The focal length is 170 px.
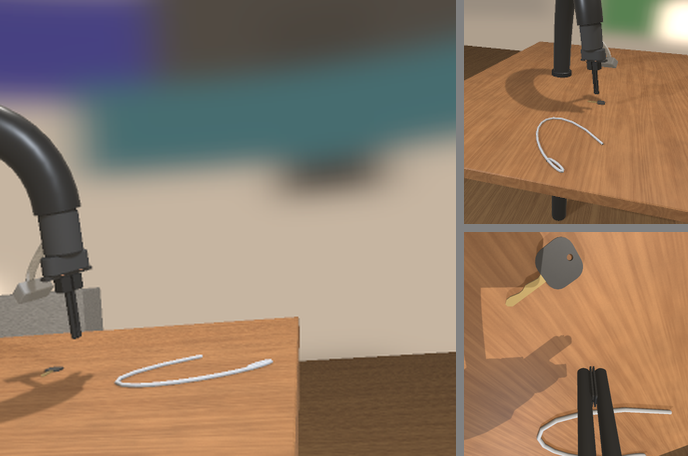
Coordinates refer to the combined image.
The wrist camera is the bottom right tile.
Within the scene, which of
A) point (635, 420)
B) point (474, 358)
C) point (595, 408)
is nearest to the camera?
point (474, 358)

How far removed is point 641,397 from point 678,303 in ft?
0.40

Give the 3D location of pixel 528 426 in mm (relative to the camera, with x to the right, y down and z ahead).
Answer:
(-60, 103, 209)

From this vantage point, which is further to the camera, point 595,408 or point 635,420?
point 635,420

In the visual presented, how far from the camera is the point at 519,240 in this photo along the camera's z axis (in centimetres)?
9.9

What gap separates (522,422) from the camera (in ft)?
0.67

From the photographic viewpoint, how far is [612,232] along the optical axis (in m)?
0.10

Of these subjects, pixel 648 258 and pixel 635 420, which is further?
pixel 635 420

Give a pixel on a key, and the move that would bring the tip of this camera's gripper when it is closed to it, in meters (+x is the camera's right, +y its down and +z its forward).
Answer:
(552,268), offset (-0.024, -0.065, 0.010)

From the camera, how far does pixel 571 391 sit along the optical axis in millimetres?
183

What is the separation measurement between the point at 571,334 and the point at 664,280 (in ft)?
0.27

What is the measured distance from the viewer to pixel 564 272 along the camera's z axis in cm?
11.0

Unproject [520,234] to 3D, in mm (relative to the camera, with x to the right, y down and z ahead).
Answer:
(-32, -64, 98)

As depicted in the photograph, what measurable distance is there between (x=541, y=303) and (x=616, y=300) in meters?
0.06

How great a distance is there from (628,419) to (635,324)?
154 millimetres

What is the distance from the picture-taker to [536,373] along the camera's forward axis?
0.16 m

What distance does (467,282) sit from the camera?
107 mm

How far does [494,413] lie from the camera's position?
0.18 metres
